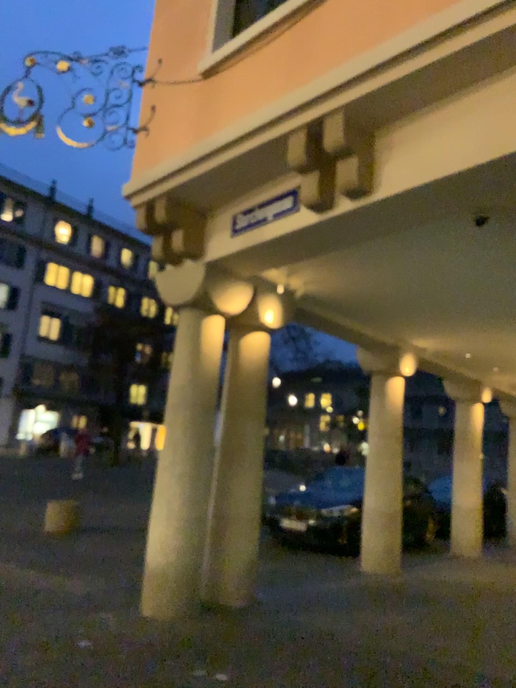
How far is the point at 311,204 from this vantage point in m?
3.96

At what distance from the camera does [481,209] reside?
12.2 feet

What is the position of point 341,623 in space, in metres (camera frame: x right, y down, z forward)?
(0.69, 2.35, 4.77)

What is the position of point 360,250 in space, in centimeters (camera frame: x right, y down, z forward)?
(80, -67, 452)

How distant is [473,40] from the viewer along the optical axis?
293 centimetres

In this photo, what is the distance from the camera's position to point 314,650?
415cm

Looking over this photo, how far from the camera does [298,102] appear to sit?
369 centimetres

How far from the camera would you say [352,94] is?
342 centimetres

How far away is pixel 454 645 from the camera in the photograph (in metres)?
4.40

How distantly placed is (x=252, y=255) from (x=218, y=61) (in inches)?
62.8

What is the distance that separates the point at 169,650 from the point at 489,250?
372cm

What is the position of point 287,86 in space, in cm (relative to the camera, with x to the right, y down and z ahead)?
(21, -168, 390)

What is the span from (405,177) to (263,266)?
1.71 meters

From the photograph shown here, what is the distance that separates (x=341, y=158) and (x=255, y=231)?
1.09 meters

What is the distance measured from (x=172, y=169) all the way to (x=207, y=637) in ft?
12.0

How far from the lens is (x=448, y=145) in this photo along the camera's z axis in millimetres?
3301

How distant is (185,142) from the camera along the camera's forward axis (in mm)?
4832
